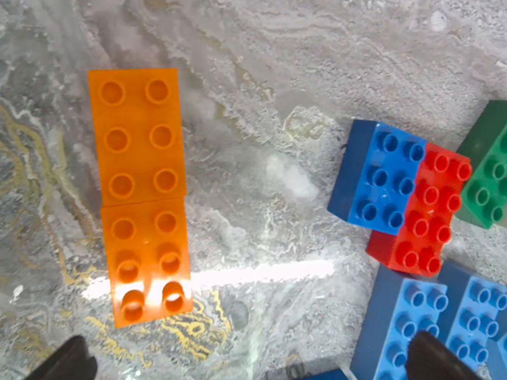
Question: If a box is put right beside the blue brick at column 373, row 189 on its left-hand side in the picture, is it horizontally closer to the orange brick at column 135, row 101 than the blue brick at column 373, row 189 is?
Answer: yes

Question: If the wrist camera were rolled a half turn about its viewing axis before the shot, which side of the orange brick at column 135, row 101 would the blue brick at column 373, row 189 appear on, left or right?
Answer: left

